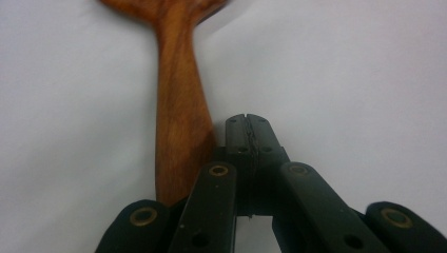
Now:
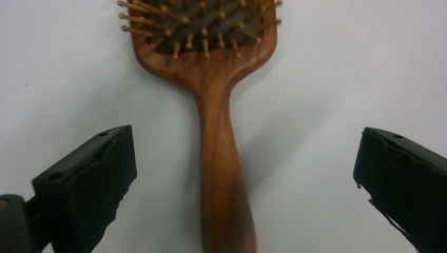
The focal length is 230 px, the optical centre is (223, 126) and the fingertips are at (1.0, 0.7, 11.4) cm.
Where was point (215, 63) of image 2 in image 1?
out of view
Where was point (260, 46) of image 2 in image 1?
out of view
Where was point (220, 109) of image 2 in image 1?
[181, 34]
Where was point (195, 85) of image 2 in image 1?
[152, 12]
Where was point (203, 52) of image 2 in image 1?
out of view
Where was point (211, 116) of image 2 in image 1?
[170, 41]
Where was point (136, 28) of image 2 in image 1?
out of view
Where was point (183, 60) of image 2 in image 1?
out of view
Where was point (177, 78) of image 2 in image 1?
[132, 7]
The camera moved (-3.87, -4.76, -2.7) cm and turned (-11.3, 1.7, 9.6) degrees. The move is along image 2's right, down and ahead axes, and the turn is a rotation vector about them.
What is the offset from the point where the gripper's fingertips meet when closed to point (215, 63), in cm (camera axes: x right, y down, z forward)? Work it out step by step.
Match in image 1: out of view, so can't triangulate
Depth by eye ≈ 12.5 cm
Right of the camera = (x − centre x) × depth / focal length = (215 − 223) × 12.5 / 230 = -0.4 cm
Down from the camera = (y − centre y) × depth / focal length = (63 − 126) × 12.5 / 230 = -3.4 cm
Offset = (right, down, depth) − fingertips = (-0.4, -3.4, 12.5) − (1.0, 0.7, 11.4) = (-1.4, -4.1, 1.1) cm
Between the fingers? no
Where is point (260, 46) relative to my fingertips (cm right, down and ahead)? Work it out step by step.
Match in image 1: out of view, so can't triangulate
Depth by eye ≈ 12.8 cm
Right of the camera = (x − centre x) × depth / focal length = (260 − 223) × 12.8 / 230 = 2.1 cm
Down from the camera = (y − centre y) × depth / focal length = (46 − 126) × 12.8 / 230 = -4.5 cm
Offset = (right, down, depth) − fingertips = (2.1, -4.5, 12.8) − (1.0, 0.7, 11.4) = (1.1, -5.2, 1.4) cm
Between the fingers? no
